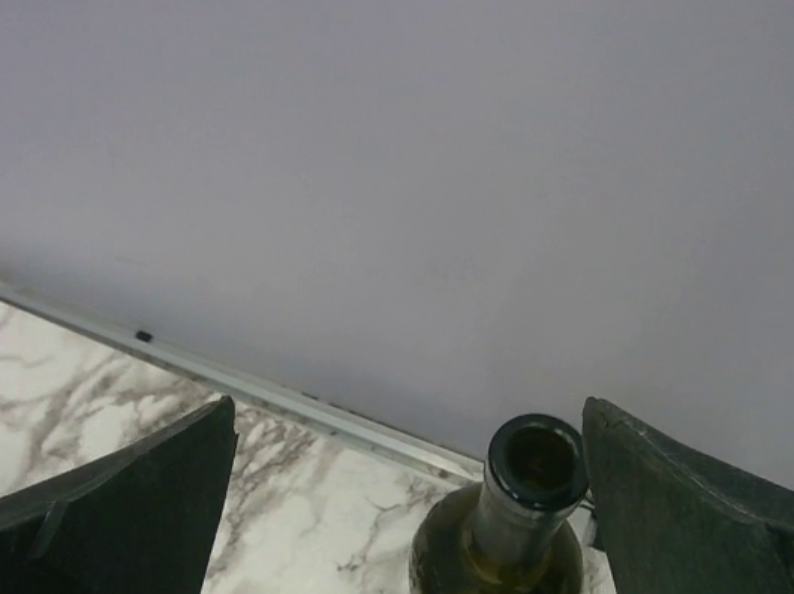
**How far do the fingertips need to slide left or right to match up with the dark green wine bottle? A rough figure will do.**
Right 27 mm

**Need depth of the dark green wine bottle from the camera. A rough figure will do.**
185 mm

